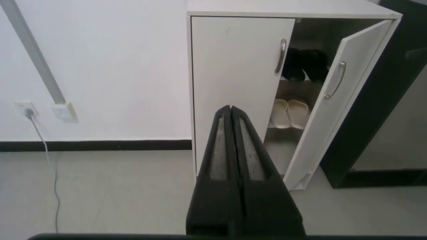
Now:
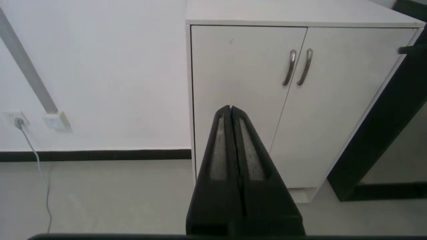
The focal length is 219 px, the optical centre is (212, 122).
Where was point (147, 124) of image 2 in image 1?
[150, 115]
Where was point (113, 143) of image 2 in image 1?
[117, 133]
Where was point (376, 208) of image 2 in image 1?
[367, 195]
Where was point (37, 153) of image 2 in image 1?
[45, 143]
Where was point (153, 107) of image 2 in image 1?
[155, 98]
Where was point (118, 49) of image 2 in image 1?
[123, 42]
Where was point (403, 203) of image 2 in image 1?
[393, 190]
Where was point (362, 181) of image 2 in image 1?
[353, 168]
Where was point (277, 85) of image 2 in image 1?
[270, 73]
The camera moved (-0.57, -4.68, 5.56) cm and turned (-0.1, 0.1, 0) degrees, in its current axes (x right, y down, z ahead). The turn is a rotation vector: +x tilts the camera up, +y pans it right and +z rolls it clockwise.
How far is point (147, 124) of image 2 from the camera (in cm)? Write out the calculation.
Match in image 1: (150, 115)
Lens distortion: small
Without the rotation = (150, 115) rotated by (0.1, -0.1, 0) degrees = (150, 115)
Shift in y = 115 - 124 = -9 px, too small to triangulate
Depth ≈ 101.1 cm
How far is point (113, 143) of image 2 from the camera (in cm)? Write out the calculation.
Match in image 1: (117, 133)
Lens distortion: small
Without the rotation = (117, 133) rotated by (0.1, -0.1, 0) degrees = (117, 133)
Shift in y = 133 - 143 = -10 px
Pixels from centre = 133 - 122 = 11 px
Depth = (focal length × move down - pixels from centre × move ahead) / shift = (219 × (-4.68) - 11 × 5.56) / (-10) = (-1024.92 - 61.16) / (-10) = -1086.08 / (-10) = 108.6 cm
